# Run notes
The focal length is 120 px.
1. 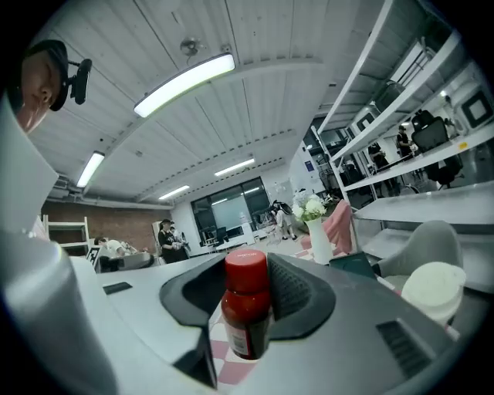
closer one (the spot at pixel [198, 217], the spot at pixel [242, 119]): spot at pixel [242, 119]
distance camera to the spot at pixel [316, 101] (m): 1.77
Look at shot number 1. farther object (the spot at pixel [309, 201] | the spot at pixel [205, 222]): spot at pixel [205, 222]
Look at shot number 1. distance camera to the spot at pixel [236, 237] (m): 4.85
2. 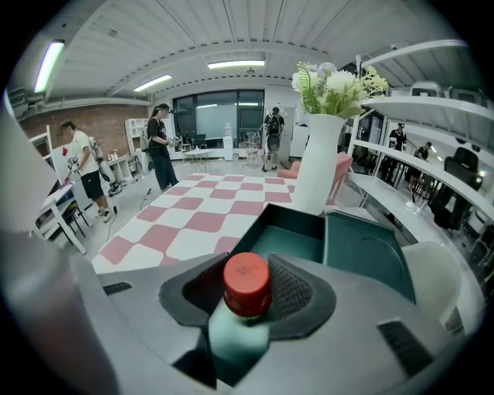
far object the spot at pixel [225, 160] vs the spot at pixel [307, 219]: spot at pixel [225, 160]
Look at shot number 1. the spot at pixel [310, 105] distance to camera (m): 1.96
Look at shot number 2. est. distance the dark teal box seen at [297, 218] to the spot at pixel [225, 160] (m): 4.38
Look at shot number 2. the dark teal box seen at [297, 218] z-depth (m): 0.22
